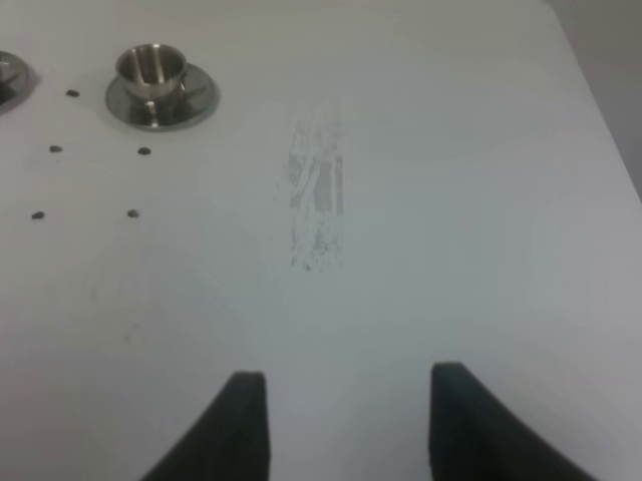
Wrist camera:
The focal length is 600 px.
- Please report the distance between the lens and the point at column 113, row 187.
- 48.0 centimetres.
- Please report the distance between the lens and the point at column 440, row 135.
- 53.5 centimetres.
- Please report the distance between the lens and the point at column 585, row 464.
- 35.1 centimetres.
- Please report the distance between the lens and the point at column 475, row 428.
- 9.0 centimetres.
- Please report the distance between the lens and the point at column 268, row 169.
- 49.9 centimetres.
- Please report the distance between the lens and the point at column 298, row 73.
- 58.7 centimetres.
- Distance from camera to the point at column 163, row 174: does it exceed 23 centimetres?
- Yes.
